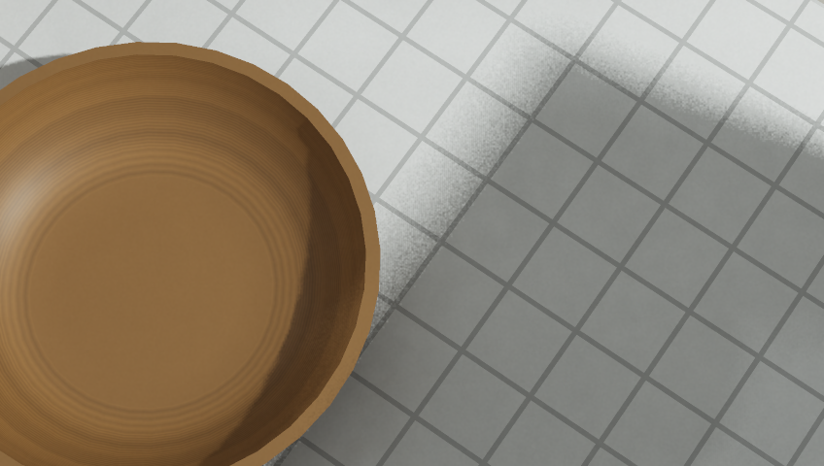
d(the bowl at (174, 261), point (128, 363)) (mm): 24
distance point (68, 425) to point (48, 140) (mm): 63
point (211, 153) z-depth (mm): 405
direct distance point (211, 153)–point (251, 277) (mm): 29
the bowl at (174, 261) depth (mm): 399
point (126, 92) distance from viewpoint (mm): 401
